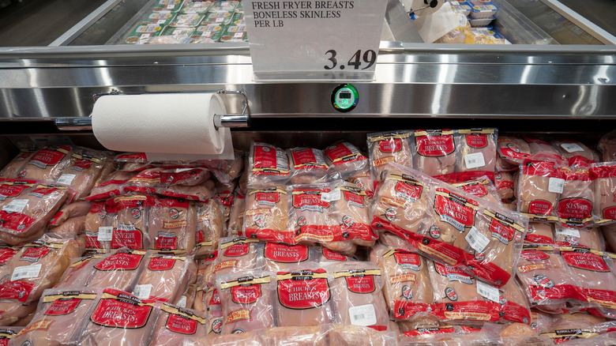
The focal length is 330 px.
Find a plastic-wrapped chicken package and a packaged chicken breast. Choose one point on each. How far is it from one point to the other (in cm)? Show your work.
Plastic-wrapped chicken package: at (495, 244), depth ~ 75.8 cm
Packaged chicken breast: at (403, 282), depth ~ 73.7 cm
Offset in the image plane ~ 22.9 cm
Depth offset = 75.8 - 73.7 = 2.1 cm
Distance = sqrt(offset in the image plane**2 + depth offset**2) = sqrt(22.9**2 + 2.1**2) = 23.0 cm
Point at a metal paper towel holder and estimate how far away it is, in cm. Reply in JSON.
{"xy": [218, 118], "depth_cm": 69.9}
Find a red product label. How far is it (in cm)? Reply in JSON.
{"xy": [121, 314], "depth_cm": 66.4}
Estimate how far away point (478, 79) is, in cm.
75.9
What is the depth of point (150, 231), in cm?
85.3
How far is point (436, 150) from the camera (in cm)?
86.2
